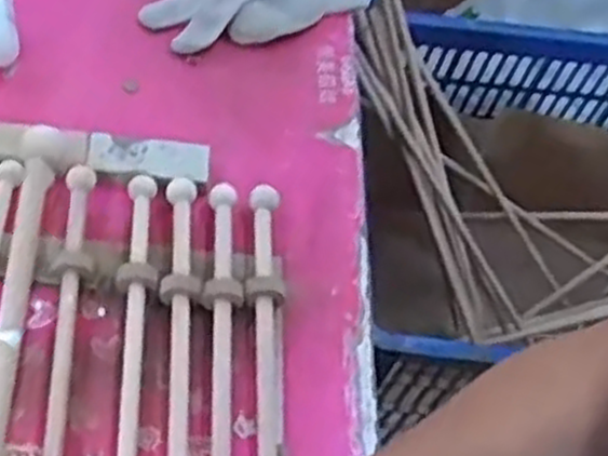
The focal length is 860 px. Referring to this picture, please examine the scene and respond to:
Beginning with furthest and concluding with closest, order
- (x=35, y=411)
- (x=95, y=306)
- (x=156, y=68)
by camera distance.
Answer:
1. (x=156, y=68)
2. (x=95, y=306)
3. (x=35, y=411)

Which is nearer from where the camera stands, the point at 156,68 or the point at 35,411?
the point at 35,411

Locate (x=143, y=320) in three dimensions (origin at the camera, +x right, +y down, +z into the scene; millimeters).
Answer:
(-95, 55, 502)

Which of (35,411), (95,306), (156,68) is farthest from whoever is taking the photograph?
(156,68)

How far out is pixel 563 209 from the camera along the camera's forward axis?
1199 mm

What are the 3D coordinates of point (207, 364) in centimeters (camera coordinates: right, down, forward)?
(-5.7, 8.0, 50.2)

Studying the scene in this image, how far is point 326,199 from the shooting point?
0.580 metres

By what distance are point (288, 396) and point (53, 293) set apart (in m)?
0.154

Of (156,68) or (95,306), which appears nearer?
(95,306)

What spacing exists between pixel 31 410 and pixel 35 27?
29.4cm

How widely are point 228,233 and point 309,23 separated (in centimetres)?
20.2

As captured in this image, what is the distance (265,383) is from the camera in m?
0.504

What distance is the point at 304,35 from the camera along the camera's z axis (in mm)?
657

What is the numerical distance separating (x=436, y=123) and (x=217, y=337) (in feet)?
2.222

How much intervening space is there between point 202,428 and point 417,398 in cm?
49.3

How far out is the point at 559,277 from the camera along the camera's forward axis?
4.150ft

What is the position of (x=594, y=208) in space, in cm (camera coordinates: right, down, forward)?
(36.9, -2.7, 119.1)

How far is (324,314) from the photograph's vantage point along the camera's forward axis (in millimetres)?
537

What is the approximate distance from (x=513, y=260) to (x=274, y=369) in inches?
31.85

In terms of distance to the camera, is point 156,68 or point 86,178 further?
point 156,68

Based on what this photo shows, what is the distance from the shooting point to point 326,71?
25.62 inches

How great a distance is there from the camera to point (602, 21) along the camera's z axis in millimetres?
1465

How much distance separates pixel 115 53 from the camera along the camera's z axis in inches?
24.55
